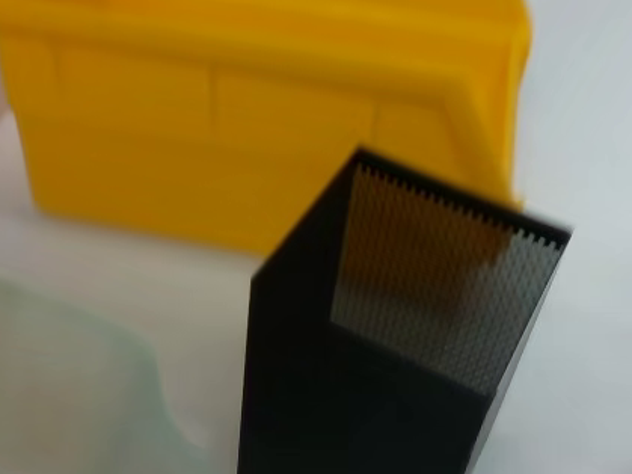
Distance from the spot at pixel [454, 278] to the spot at pixel [484, 399], in cm?
8.2 cm
Which is closer to where the photo was taken from, the spot at pixel [334, 5] or the spot at pixel [616, 61]?
The spot at pixel [334, 5]
I'm trying to figure out if the spot at pixel [272, 236] or the spot at pixel [353, 444] is closer to the camera. Which?
The spot at pixel [353, 444]
Would you say the spot at pixel [484, 399] or the spot at pixel [454, 278] is farther from the camera?
The spot at pixel [454, 278]
How far is the spot at pixel [359, 103] from where the picture was taken, in cm?
34.0 cm
how far between the spot at pixel [616, 61] and the spot at pixel [272, 236]
(Unit: cm)
26.7 cm
